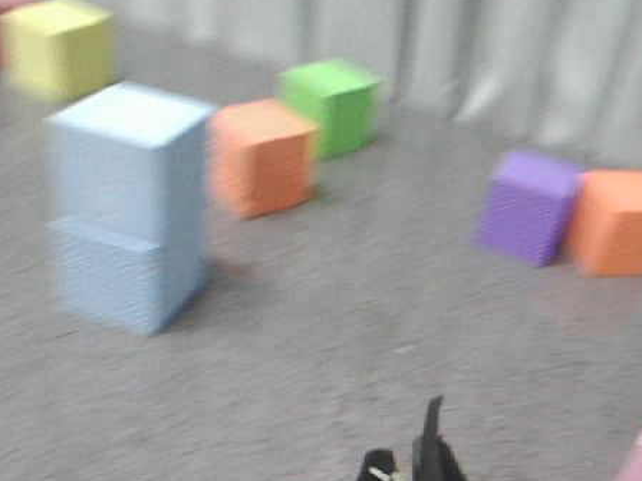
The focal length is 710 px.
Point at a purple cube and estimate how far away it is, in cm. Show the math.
Position in the image: (533, 188)
Edges: (509, 255), (543, 156)
Span in pixels = √((543 - 509)² + (255 - 156)²) = 105 px
Real span ≈ 8.5 cm
Distance = focal length · real span / span in pixels = 710 · 8.5 / 105 = 57.5 cm
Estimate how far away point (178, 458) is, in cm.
34.8
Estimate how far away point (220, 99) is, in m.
0.710
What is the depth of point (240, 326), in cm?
43.6
